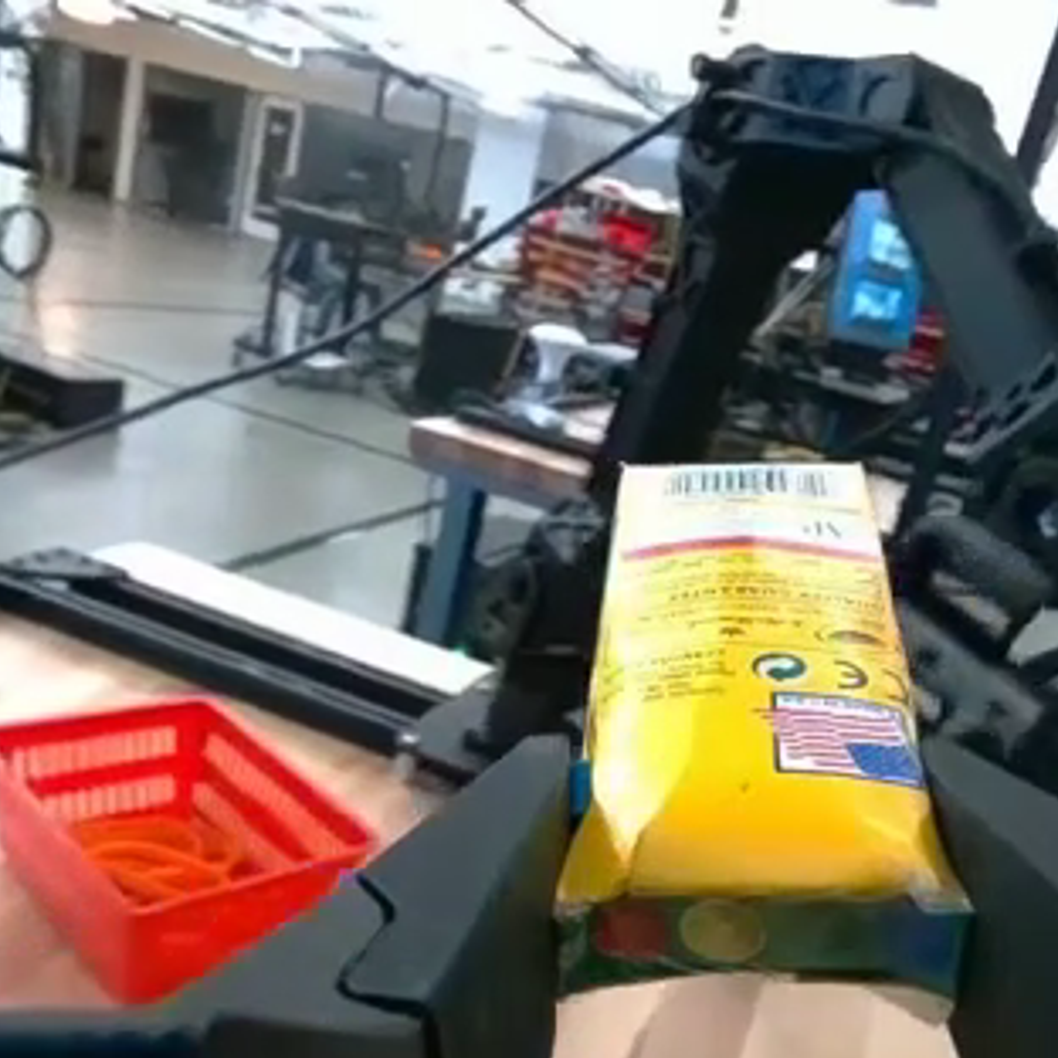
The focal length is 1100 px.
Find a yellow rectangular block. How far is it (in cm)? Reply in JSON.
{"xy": [747, 727], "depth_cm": 9.9}
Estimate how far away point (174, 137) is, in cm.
470.7
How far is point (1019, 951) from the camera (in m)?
0.084
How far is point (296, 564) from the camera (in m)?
3.384
